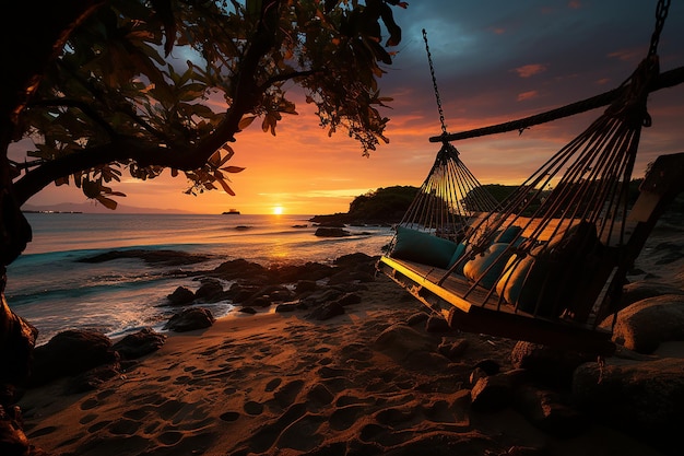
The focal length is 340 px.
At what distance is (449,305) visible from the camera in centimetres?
201

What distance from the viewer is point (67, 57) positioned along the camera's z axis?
1.58 metres

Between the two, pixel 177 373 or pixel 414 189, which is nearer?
pixel 177 373

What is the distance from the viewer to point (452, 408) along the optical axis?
2.07 meters

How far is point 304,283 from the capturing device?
6.52 metres

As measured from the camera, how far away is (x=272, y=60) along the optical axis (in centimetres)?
251

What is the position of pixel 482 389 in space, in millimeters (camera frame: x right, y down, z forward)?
(853, 982, 2039)

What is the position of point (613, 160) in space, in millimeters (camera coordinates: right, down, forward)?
(1244, -310, 1538)

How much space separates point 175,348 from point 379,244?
13401 millimetres

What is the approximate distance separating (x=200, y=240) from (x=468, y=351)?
24774mm

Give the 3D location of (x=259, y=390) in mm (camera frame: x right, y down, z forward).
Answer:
(-610, 1205, 2484)

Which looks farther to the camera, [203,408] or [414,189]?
[414,189]

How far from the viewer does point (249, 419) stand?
213cm

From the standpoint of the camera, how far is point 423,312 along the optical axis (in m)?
4.09

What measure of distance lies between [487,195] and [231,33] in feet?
11.9

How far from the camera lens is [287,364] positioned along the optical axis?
2926 mm

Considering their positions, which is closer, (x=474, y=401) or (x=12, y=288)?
(x=474, y=401)

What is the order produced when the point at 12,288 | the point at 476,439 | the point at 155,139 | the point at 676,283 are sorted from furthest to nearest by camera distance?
the point at 12,288 → the point at 676,283 → the point at 155,139 → the point at 476,439

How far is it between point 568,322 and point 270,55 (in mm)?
2507

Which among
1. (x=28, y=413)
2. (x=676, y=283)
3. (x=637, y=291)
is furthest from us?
(x=676, y=283)

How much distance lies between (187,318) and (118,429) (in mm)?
2574

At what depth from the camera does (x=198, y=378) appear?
2824 mm

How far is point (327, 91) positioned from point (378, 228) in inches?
1162
